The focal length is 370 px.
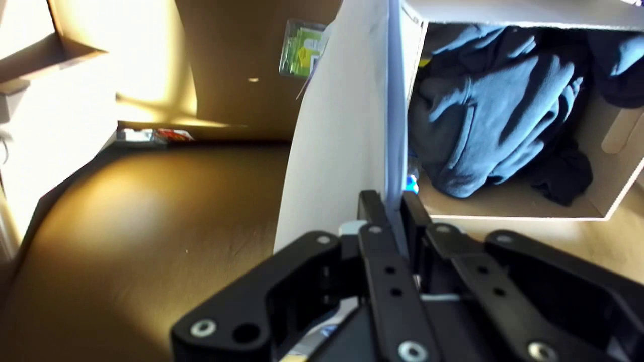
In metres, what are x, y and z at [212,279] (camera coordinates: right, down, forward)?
(-0.161, 0.141, 0.533)

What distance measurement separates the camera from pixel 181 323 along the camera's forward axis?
0.09 metres

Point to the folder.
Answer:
(337, 131)

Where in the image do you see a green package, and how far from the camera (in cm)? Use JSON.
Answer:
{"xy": [304, 51], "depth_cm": 65.4}

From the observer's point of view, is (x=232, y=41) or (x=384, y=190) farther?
(x=232, y=41)

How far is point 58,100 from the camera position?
522 millimetres

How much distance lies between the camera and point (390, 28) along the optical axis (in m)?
0.17

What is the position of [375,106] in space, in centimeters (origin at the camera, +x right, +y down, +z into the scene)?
(2.4, -3.6, 17.3)

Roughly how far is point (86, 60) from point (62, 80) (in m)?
0.06

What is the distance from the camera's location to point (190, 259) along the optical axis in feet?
1.80

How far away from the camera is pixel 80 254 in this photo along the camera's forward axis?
0.54 metres

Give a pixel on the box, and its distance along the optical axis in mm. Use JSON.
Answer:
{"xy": [529, 213], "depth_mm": 664}

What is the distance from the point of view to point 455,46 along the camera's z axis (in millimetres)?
544

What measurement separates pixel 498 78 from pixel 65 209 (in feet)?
2.30

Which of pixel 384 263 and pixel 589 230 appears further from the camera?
pixel 589 230

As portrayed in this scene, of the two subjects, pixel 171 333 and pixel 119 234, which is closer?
pixel 171 333

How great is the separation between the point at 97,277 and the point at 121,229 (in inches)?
3.33

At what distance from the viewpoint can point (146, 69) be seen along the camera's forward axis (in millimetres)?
646

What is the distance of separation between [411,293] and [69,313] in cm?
54.2

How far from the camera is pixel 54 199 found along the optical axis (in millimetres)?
593
